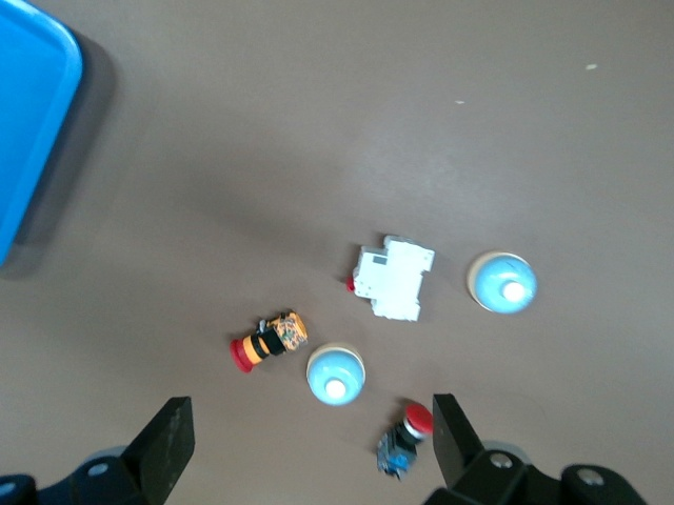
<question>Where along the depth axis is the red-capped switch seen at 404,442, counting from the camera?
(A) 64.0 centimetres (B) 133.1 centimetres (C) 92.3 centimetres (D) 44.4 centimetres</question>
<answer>D</answer>
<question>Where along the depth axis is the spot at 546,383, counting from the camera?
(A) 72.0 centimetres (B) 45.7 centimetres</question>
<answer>B</answer>
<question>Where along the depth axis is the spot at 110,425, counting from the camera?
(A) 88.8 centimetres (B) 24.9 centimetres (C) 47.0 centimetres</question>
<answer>C</answer>
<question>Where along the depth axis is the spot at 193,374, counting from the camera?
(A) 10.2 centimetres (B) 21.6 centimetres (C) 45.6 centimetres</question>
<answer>C</answer>
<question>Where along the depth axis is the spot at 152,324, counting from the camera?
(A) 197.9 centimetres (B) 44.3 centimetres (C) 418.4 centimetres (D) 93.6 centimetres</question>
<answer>B</answer>
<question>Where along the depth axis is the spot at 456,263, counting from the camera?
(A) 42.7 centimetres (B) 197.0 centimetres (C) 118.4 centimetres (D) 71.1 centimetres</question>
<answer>A</answer>
